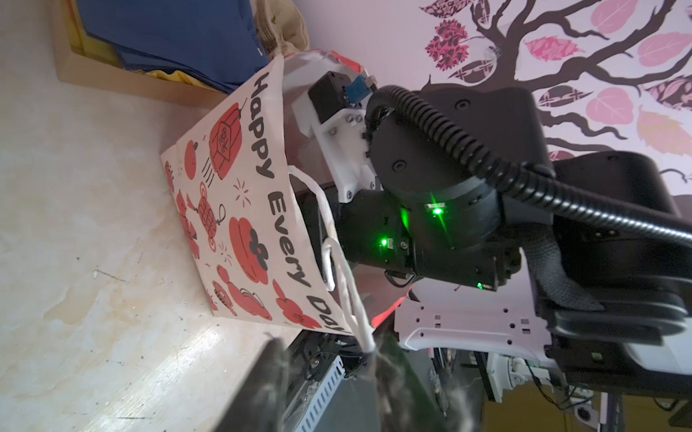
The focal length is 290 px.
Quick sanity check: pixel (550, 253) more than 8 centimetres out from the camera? yes
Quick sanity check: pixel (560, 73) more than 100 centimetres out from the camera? no
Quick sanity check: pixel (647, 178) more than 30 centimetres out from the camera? no
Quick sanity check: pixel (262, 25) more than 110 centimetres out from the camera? no
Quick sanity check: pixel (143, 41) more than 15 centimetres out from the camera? yes
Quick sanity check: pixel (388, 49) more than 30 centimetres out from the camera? yes
